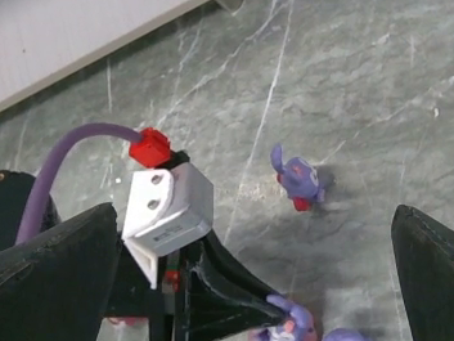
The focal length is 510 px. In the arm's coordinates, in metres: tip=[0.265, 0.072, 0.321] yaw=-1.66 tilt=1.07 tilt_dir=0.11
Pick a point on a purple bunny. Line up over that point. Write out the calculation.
Purple bunny: pixel (297, 178)
Going straight down, the gripper lands at: (397, 231)
Offset right in the image ≈ -0.072 m
Offset up in the image ≈ 0.043 m
Image right, in the arm's axes = (cos(yaw), sin(yaw)) = (cos(-1.66), sin(-1.66)) = (-0.089, -0.996)
Image up, in the arm's axes = (-sin(yaw), cos(yaw)) = (0.996, -0.089)
Move = offset right · image right + offset up · image up = -0.072 · (-0.089, -0.996) + 0.043 · (0.996, -0.089) = (0.049, 0.068) m
Goal = tip + move = (0.265, 0.072) + (0.049, 0.068) = (0.314, 0.140) m
Distance to move = √(0.049² + 0.068²) = 0.084 m
Lined up before moving (within 0.02 m)? 0.084 ≥ 0.02, so no
